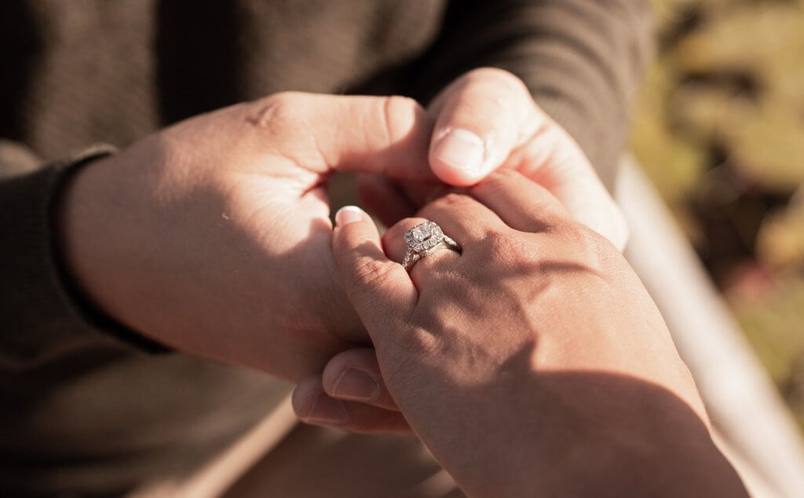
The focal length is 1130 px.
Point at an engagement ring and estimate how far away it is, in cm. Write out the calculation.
Location: (425, 242)
Edge pixels: (405, 252), (444, 235)
Size in the image = sqrt((444 - 405)^2 + (252 - 235)^2) = 43 px
Physical size: about 1.7 cm
Depth = focal length * physical size / size in the image = 1130 * 1.7 / 43 = 44.7 cm
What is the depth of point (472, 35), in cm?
62.6
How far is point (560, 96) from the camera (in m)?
0.57
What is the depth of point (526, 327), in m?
0.39
